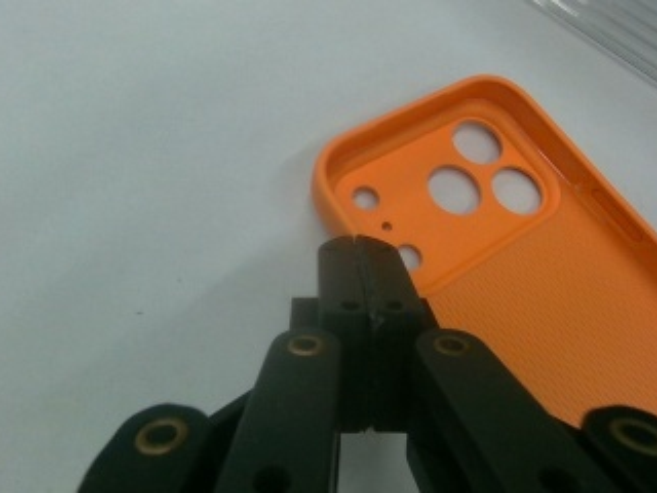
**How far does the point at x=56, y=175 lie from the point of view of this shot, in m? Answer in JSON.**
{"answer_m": 0.118}

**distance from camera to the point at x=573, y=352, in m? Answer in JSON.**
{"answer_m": 0.112}

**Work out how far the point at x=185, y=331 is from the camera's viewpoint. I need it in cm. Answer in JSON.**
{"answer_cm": 10.6}

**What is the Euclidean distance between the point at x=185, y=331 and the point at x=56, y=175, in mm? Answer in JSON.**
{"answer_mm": 58}

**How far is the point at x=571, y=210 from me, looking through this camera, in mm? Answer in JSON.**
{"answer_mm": 141}

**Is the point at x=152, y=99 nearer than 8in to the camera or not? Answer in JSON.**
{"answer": true}

